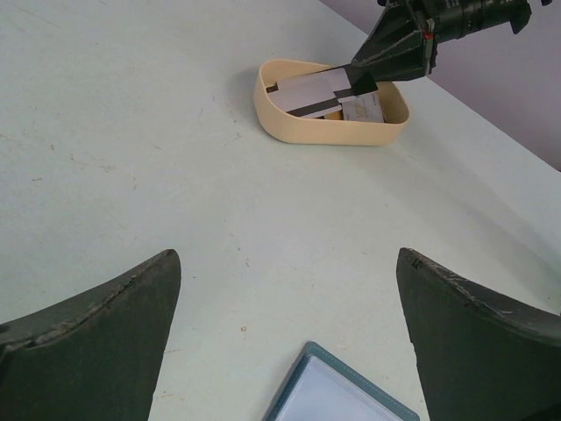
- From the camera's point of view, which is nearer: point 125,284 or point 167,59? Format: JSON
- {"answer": "point 125,284"}
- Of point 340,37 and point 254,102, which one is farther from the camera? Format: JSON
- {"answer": "point 340,37"}
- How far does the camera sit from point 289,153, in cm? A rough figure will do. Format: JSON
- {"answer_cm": 42}
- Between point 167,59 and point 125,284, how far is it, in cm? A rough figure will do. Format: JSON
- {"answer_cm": 42}
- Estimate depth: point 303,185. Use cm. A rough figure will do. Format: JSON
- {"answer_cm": 40}
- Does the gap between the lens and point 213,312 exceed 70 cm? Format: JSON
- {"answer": false}
